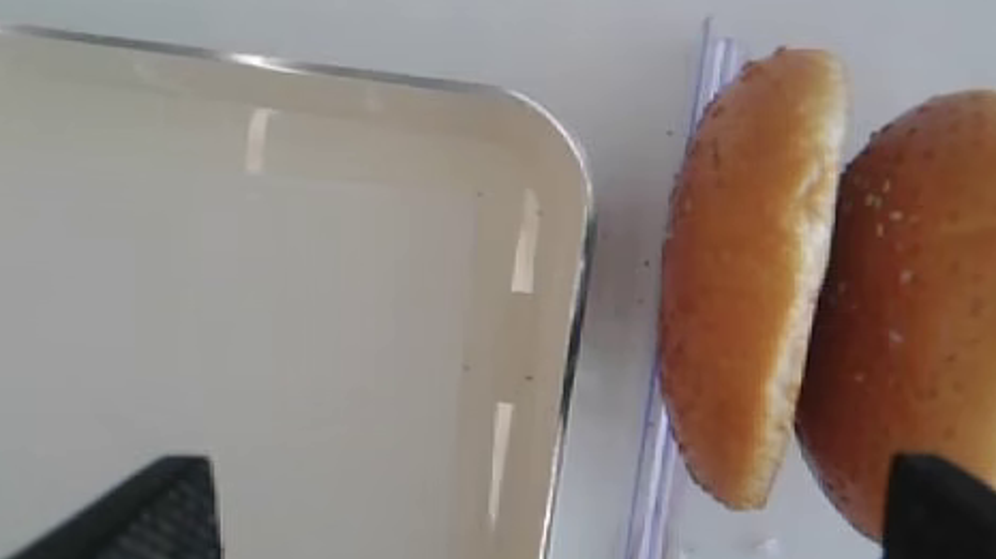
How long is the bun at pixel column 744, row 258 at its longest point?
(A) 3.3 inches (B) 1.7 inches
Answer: A
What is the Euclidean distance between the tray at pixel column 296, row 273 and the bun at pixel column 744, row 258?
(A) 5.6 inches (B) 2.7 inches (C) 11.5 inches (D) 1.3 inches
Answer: A
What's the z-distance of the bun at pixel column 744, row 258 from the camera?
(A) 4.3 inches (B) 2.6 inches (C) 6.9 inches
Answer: C
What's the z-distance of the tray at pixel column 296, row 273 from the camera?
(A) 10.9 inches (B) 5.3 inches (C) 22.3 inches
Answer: A
